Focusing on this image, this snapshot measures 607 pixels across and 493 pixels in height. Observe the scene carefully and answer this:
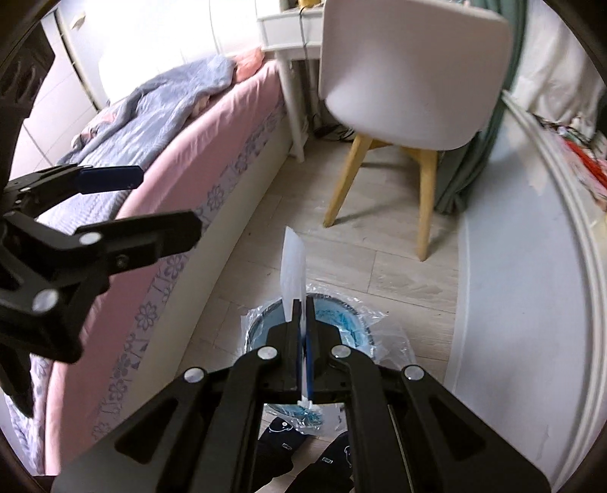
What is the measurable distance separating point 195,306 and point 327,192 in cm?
70.5

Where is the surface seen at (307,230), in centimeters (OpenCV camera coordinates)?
(2.1, -7.7, 89.1)

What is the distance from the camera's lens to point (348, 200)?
940 millimetres

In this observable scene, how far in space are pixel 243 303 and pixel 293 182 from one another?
1.891ft

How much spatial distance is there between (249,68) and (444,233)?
104.8 cm

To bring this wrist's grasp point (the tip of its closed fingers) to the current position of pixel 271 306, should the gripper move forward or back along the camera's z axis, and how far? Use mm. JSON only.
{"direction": "forward", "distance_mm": 300}

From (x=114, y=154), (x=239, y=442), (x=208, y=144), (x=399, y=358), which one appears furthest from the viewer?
(x=114, y=154)

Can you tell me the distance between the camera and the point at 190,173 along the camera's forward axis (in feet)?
1.786

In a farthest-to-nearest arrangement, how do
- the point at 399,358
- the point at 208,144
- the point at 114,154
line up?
the point at 114,154 → the point at 208,144 → the point at 399,358

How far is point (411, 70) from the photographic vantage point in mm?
279

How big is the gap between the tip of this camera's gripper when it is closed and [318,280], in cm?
66.1

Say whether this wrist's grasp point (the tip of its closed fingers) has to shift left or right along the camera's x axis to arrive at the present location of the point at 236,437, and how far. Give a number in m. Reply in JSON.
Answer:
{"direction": "left", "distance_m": 0.017}

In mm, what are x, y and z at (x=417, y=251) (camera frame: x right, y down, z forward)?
(420, 4, 770)

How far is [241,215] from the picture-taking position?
87.3cm

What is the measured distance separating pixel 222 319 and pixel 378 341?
0.572m

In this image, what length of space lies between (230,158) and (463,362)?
37.53 inches

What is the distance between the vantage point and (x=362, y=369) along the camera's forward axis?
68 mm

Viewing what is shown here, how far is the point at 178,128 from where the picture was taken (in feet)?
1.877

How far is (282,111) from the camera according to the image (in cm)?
87.4

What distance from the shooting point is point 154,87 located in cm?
82.3

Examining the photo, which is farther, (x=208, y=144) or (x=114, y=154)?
(x=114, y=154)

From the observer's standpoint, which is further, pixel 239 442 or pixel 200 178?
pixel 200 178

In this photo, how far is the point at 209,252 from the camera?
0.739m

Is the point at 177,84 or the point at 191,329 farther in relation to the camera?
the point at 177,84

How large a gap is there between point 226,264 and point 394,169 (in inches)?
34.24

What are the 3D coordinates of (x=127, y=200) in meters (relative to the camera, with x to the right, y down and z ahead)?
(-0.437, -0.126, 0.451)

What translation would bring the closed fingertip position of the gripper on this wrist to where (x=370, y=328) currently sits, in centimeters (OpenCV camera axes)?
(12.1, 10.2, 25.4)
